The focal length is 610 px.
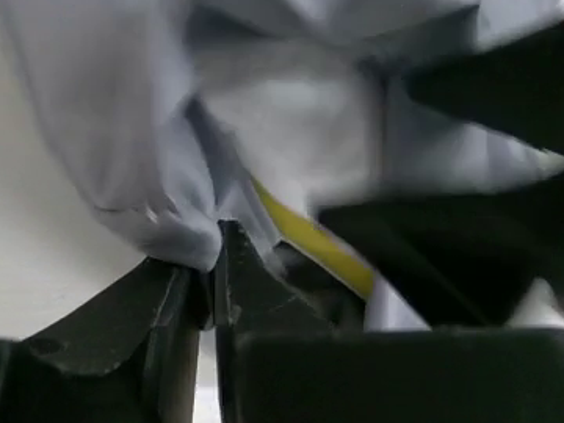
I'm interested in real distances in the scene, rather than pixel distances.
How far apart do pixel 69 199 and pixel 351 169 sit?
151 mm

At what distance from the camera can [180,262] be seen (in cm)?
11.2

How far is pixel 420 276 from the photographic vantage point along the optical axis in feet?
0.687

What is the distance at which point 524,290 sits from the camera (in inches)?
7.60

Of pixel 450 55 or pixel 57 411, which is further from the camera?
pixel 450 55

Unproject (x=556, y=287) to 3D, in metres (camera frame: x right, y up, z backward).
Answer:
(0.081, -0.022, -0.190)

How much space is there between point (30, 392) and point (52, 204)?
304 mm

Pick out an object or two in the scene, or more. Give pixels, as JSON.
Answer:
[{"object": "yellow band", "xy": [310, 234]}, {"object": "pillow", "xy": [289, 132]}]

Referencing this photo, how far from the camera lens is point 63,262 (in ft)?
1.047

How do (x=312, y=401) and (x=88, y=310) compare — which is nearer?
(x=312, y=401)

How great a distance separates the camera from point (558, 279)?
18.7 cm

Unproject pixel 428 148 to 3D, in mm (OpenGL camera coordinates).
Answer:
(70, 31, -302)

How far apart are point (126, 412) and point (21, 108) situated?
0.299 metres

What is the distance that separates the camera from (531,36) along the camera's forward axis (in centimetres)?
23.0

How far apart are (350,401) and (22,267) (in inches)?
12.06

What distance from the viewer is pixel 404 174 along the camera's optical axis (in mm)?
309

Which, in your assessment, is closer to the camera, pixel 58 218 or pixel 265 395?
pixel 265 395

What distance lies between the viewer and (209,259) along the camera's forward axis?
113mm
